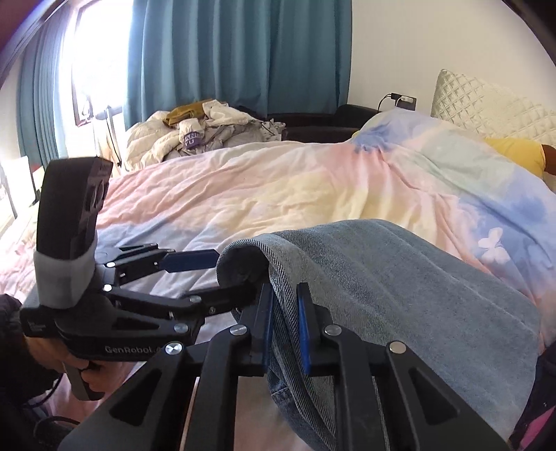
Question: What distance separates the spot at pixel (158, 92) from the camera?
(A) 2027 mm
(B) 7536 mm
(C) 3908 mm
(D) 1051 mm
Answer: D

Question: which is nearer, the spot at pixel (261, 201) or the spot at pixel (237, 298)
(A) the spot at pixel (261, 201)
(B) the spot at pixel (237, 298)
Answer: B

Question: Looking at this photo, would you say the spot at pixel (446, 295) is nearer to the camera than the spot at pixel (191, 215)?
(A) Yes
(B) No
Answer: A

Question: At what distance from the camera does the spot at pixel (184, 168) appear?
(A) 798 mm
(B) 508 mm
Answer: B

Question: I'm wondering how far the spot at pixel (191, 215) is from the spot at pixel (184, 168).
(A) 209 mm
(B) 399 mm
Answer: A

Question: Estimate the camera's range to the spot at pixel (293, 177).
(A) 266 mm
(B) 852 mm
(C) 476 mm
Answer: C

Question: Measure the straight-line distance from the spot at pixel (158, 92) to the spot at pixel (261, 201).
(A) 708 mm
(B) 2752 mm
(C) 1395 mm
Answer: C

